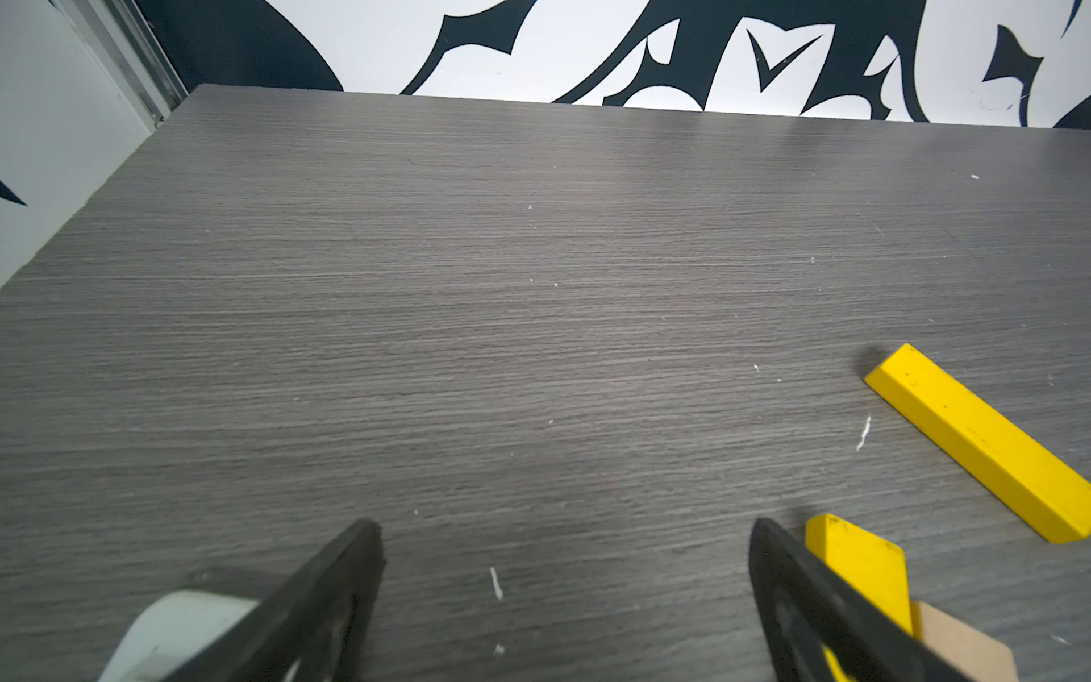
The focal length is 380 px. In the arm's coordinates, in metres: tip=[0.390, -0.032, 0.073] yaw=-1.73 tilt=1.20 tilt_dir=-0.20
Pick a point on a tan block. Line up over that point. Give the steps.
Tan block: at (961, 649)
Going straight down, the gripper lands at: (541, 587)
Offset right in the picture ~ 0.138 m
Offset up in the picture ~ -0.018 m
Picture right, in the arm's axes = (cos(yaw), sin(yaw)) = (cos(-1.73), sin(-1.73)) = (-0.159, -0.987)
Picture up, in the arm's axes = (-sin(yaw), cos(yaw)) = (0.987, -0.159)
Move = offset right * picture right + offset up * picture up = 0.138 * (-0.159, -0.987) + (-0.018) * (0.987, -0.159) = (-0.040, -0.133) m
Target = tip + move = (0.390, -0.032) + (-0.040, -0.133) = (0.350, -0.165) m
Length of the move = sqrt((-0.040)**2 + (-0.133)**2) = 0.139 m
Already lined up (within 0.02 m)? 0.139 >= 0.02, so no
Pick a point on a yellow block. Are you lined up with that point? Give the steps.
Yellow block: at (862, 566)
Going straight down, the gripper lands at: (541, 587)
Offset right in the picture ~ 0.114 m
Offset up in the picture ~ 0.004 m
Picture right, in the arm's axes = (cos(yaw), sin(yaw)) = (cos(-1.73), sin(-1.73)) = (-0.159, -0.987)
Picture up, in the arm's axes = (-sin(yaw), cos(yaw)) = (0.987, -0.159)
Move = offset right * picture right + offset up * picture up = 0.114 * (-0.159, -0.987) + 0.004 * (0.987, -0.159) = (-0.014, -0.113) m
Target = tip + move = (0.390, -0.032) + (-0.014, -0.113) = (0.376, -0.145) m
Length of the move = sqrt((-0.014)**2 + (-0.113)**2) = 0.114 m
Lined up (within 0.02 m)? 0.114 >= 0.02, so no
